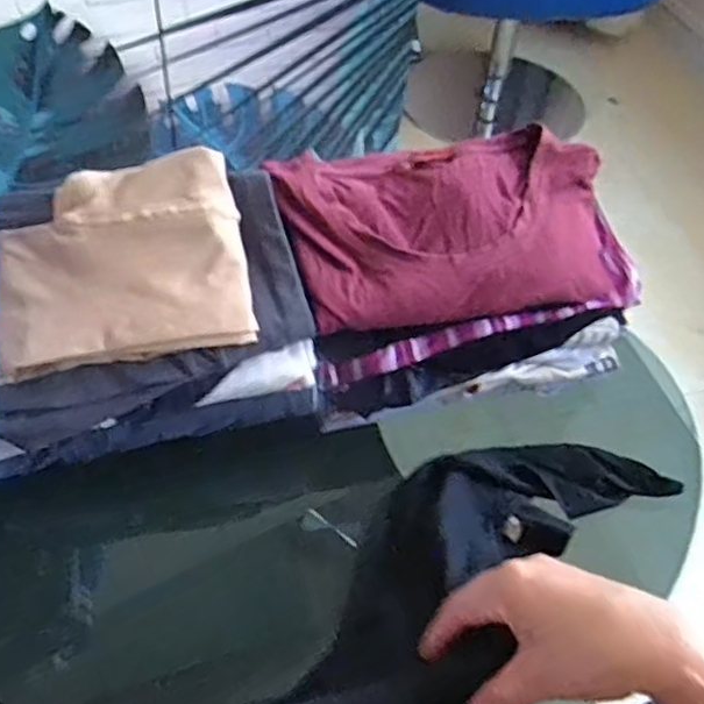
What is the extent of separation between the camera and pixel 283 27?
1.006 m

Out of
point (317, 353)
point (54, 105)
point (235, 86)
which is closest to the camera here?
point (317, 353)

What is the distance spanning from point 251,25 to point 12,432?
707 millimetres

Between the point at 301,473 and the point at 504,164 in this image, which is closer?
the point at 504,164

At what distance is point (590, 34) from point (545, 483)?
1.728 meters

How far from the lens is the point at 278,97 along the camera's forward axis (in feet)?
3.566

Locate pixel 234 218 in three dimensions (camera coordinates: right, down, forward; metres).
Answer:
(-0.089, -0.102, 0.534)

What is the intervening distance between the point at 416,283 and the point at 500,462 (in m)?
0.176

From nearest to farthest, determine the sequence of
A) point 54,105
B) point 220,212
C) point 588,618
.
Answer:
point 588,618 → point 220,212 → point 54,105

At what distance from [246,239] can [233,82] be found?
1.916 ft

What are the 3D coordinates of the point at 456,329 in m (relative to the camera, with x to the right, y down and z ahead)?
(0.089, -0.019, 0.602)

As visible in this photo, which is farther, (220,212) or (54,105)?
(54,105)

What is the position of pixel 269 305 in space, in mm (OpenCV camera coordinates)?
(-63, -36, 539)

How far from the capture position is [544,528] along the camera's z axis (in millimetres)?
578

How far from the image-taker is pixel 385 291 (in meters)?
0.565

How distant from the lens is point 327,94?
112.9 centimetres

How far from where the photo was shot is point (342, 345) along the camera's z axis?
0.592 metres

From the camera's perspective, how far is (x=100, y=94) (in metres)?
0.930

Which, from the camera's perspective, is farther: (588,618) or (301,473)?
(301,473)

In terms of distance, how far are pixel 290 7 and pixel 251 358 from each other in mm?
652

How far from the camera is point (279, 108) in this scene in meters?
1.103

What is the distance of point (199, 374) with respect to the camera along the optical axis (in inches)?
20.83

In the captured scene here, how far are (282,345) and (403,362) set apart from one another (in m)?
0.112
